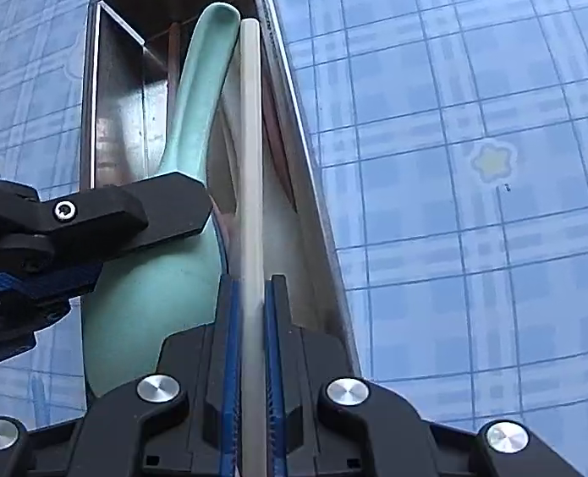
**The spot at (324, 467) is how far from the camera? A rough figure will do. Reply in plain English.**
Maybe 3 inches.

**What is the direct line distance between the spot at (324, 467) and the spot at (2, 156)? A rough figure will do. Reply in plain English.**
Roughly 12 inches in a straight line.

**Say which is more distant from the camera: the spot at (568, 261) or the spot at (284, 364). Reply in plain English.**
Looks like the spot at (568, 261).

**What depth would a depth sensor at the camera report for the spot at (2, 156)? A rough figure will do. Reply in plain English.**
The spot at (2, 156) sits about 11 inches away.

